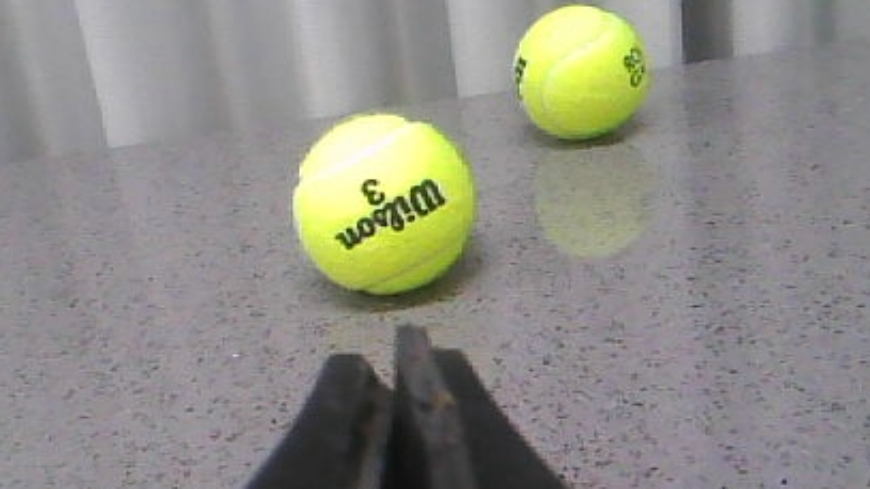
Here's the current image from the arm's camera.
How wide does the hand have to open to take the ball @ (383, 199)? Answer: Approximately 6.6 cm.
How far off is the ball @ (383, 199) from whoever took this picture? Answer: Close to 36.6 cm.
